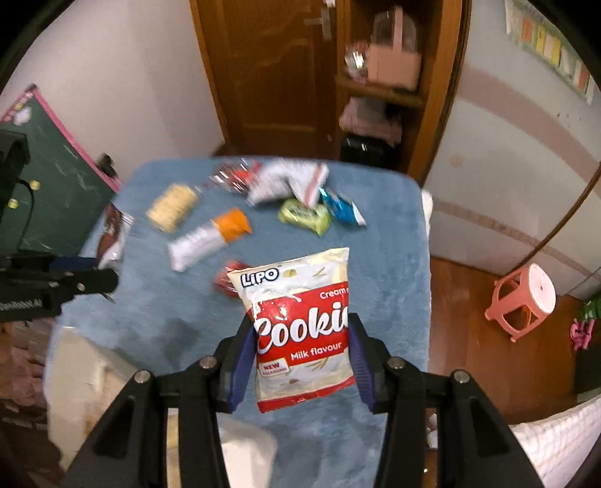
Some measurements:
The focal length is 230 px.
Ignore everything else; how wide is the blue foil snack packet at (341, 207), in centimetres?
3.4 centimetres
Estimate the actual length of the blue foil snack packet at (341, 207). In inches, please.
3.0 inches
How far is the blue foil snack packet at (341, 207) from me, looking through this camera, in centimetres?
30.9 centimetres
